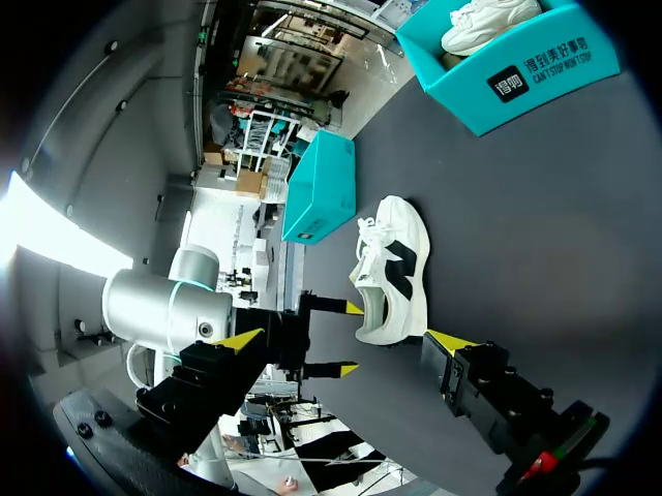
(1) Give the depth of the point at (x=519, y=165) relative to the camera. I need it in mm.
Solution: It's roughly 222 millimetres from the lens.
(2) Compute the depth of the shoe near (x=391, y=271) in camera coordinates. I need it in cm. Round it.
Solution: 35 centimetres.
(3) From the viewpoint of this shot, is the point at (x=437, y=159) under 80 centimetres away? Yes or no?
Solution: yes
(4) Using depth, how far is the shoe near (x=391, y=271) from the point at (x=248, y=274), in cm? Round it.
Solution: It's about 407 centimetres.
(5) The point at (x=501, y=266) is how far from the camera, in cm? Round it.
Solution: It's 25 centimetres away.
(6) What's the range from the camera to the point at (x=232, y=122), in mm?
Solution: The point at (x=232, y=122) sits about 2669 millimetres away.
